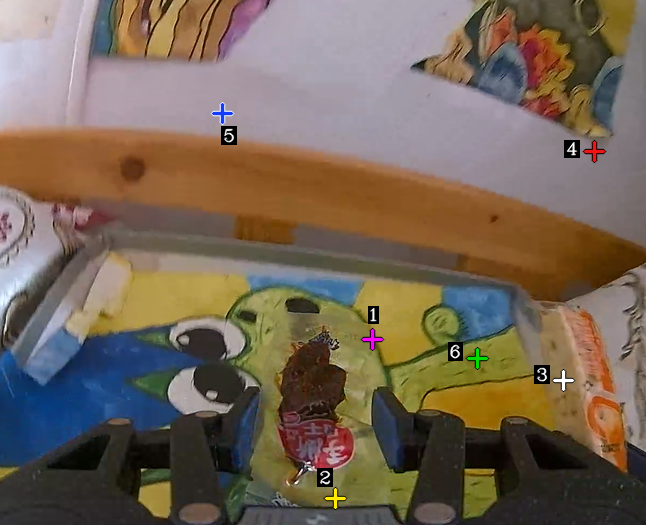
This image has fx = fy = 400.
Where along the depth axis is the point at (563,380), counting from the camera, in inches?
That's 7.2 inches.
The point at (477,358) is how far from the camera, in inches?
Looks like 10.7 inches.
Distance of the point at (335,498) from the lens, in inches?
Approximately 6.5 inches.
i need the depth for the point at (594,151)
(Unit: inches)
Depth: 13.8 inches.
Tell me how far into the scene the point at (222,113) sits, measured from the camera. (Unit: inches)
Around 12.7 inches.
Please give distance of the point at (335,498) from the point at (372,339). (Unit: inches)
roughly 4.9 inches
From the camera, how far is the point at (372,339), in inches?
Approximately 10.7 inches.
